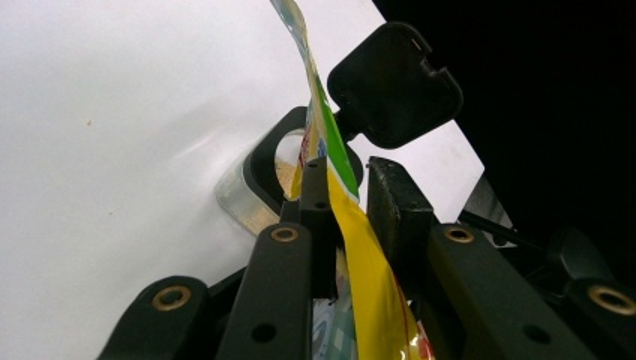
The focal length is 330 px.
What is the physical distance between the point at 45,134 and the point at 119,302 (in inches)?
4.76

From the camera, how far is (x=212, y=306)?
0.06m

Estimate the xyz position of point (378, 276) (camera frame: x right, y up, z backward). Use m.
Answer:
(0.015, -0.023, -0.079)

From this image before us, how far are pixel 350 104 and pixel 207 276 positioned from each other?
167 millimetres

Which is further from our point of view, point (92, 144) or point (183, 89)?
point (183, 89)

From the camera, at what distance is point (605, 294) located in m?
0.06

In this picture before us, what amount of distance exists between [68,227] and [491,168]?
144.1 cm

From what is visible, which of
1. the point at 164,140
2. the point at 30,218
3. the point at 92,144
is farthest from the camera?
the point at 164,140

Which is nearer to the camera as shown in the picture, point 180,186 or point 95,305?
point 95,305

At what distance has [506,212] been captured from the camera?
1441mm

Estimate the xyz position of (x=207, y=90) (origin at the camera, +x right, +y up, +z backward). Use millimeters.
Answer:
(-96, 78, -281)

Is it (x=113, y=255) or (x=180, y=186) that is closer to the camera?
(x=113, y=255)

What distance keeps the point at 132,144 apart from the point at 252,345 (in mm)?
236

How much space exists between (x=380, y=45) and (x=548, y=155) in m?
1.19

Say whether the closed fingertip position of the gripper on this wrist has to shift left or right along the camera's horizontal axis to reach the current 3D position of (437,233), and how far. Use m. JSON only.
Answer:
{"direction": "right", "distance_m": 0.017}

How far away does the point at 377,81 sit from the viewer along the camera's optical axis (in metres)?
0.21

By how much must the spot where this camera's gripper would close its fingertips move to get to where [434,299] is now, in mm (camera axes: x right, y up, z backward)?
(17, -25, 37)

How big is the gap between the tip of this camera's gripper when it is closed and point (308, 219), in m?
0.03

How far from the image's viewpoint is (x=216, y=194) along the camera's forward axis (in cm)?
26.2

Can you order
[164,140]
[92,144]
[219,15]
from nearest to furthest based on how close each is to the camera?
[92,144] → [164,140] → [219,15]

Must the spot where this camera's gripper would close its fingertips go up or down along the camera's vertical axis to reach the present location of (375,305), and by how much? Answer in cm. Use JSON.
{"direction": "down", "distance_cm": 2.7}

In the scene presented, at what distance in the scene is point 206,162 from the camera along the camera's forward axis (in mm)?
266

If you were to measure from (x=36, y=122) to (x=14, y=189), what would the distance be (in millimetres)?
46

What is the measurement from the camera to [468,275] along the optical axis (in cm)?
6.1

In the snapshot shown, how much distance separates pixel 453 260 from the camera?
0.07 m

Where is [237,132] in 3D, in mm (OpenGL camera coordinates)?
(-71, 42, -287)

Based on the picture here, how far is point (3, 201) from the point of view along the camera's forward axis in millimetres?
194
